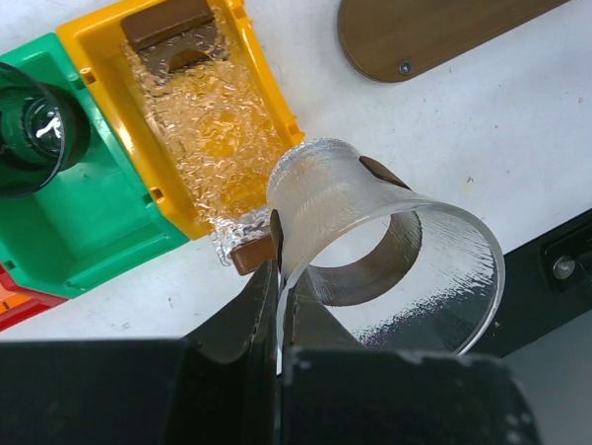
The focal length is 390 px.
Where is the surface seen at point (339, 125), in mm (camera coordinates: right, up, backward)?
(42, 94, -380)

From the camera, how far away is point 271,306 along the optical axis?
0.100 m

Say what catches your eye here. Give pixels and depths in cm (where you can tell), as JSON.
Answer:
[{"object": "clear plastic cup", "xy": [379, 253]}, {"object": "green bin", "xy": [84, 223], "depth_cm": 35.8}, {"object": "brown block", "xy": [167, 21], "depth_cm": 25.7}]

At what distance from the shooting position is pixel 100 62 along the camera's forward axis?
267 millimetres

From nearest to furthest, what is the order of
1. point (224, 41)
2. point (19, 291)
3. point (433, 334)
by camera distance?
point (433, 334), point (224, 41), point (19, 291)

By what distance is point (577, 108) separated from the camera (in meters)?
0.420

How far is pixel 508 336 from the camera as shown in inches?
19.11

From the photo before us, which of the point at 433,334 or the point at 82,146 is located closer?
the point at 433,334

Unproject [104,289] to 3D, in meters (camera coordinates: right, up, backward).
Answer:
(-0.190, -0.066, -0.382)

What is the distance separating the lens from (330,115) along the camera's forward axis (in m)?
0.376

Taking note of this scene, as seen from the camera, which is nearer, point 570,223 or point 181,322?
point 181,322

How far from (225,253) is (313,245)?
0.169m

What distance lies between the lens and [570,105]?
41.7 centimetres

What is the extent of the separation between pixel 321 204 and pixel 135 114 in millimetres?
203

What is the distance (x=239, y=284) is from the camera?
0.406m

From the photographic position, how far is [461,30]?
351 millimetres

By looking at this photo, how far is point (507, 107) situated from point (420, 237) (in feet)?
1.042

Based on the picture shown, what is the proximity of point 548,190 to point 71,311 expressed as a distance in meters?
0.533
